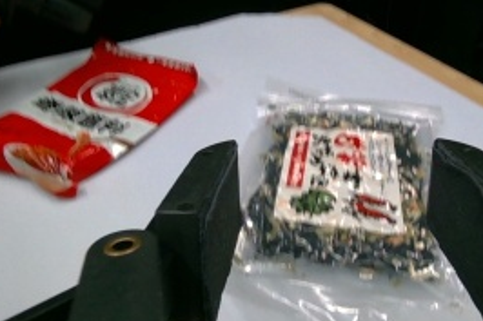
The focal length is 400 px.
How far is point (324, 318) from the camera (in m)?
0.256
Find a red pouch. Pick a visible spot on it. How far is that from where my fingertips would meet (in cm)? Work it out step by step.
Where the fingertips would meet: pixel (332, 164), depth ≈ 11.2 cm
Red pouch: pixel (69, 129), depth ≈ 38.1 cm
Forward = object depth - fingertip depth = 38.1 - 11.2 = 26.9 cm
Right of the fingertips ≈ -23.3 cm
Down from the fingertips ≈ -1.8 cm
Distance = √(forward² + right² + down²) = √(26.9² + (-23.3)² + (-1.8)²) = 35.6 cm
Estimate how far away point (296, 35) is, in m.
0.583
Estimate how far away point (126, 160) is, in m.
0.368
